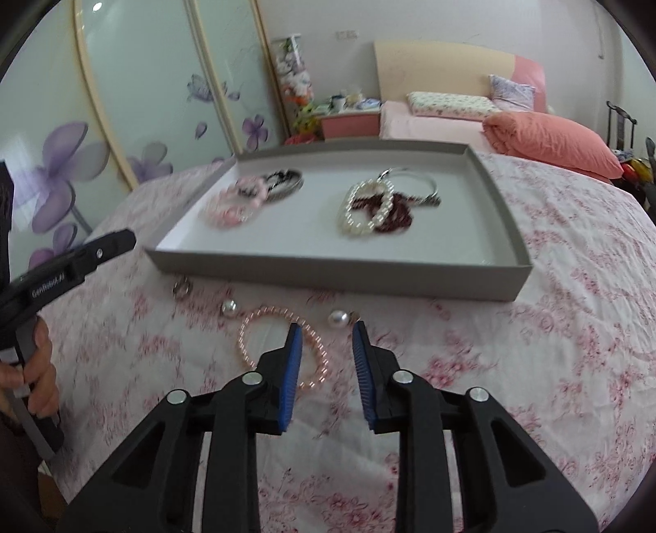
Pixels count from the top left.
> Identify the one closer to the camera: the point at (207, 85) or the point at (280, 358).
the point at (280, 358)
> Identify the one closer to the camera: the point at (301, 134) or the point at (158, 180).
the point at (158, 180)
> Identify the one closer to the camera: the point at (424, 75) or the point at (201, 151).
the point at (201, 151)
> From this vantage point, how far off is the point at (469, 79)?
1345 millimeters
> In the actual world, the point at (201, 151) is how far from the point at (158, 180)?
872 millimeters
